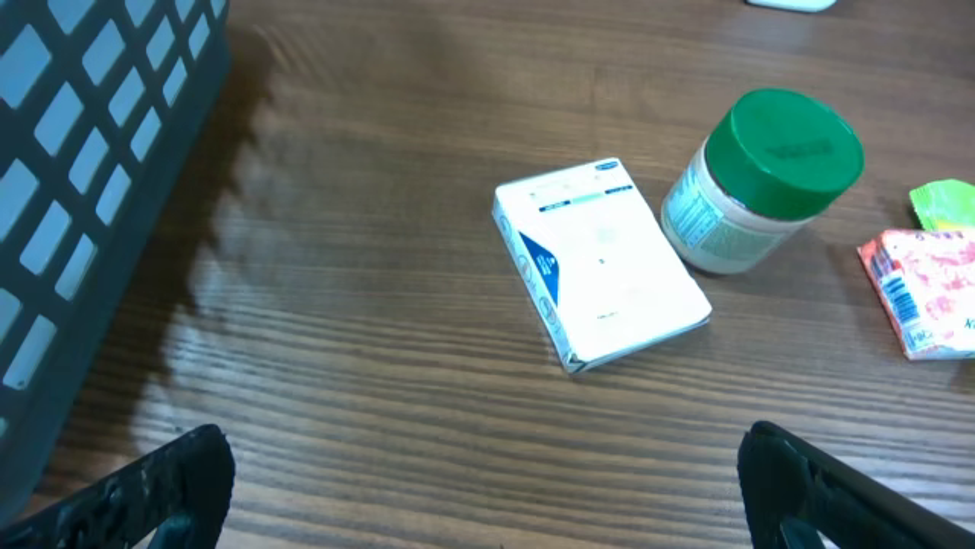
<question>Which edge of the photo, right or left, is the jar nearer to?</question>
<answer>right</answer>
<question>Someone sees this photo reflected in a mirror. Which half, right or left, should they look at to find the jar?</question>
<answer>left</answer>
